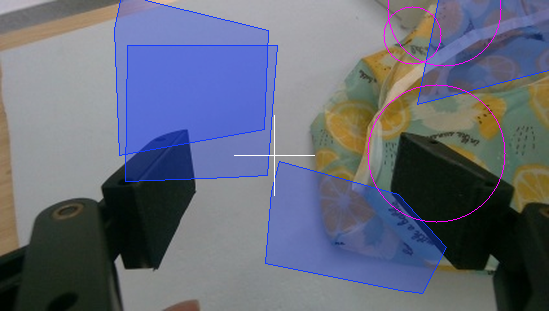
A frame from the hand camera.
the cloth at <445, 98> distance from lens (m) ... 0.173
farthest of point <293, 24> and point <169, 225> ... point <293, 24>
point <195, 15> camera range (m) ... 0.318
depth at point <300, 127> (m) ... 0.240
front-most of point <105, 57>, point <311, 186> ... point <311, 186>
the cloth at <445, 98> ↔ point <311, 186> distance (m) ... 0.105
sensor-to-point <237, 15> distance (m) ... 0.319
